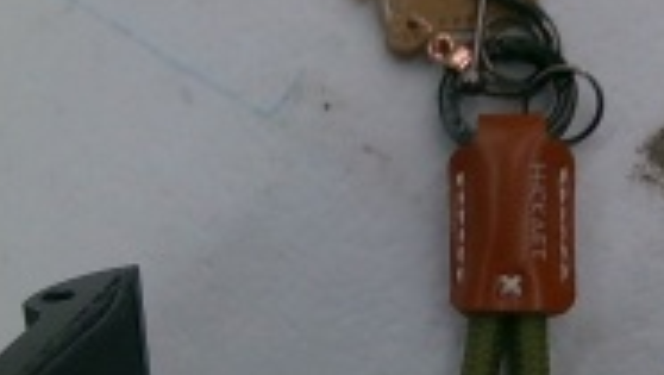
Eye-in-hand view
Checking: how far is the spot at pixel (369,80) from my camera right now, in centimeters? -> 17.0 centimeters.
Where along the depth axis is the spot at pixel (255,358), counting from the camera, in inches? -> 6.1 inches.
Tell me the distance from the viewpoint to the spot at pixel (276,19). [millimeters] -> 179 millimeters.
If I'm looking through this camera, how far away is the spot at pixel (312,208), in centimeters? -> 16.2 centimeters.
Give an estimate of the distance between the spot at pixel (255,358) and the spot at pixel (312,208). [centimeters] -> 3.3 centimeters.
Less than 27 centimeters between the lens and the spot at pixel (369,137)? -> Yes.
